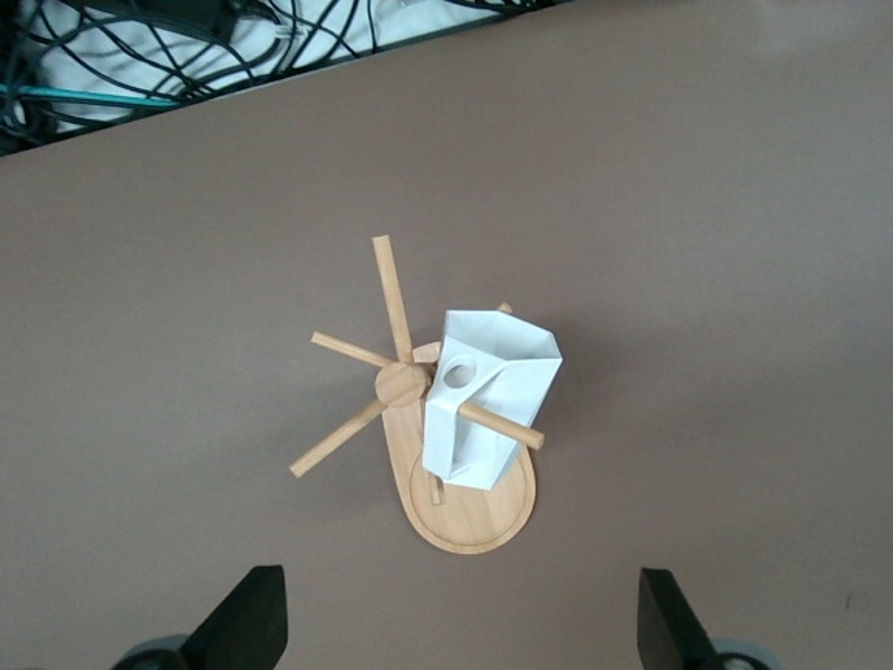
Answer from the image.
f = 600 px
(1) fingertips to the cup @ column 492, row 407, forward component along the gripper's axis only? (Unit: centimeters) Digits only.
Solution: 20.8
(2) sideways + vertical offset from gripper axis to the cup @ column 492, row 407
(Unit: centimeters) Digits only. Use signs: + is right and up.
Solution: 0.5, 2.6
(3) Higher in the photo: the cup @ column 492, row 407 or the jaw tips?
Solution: The cup @ column 492, row 407
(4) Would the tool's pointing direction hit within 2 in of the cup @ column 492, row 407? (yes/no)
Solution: Yes
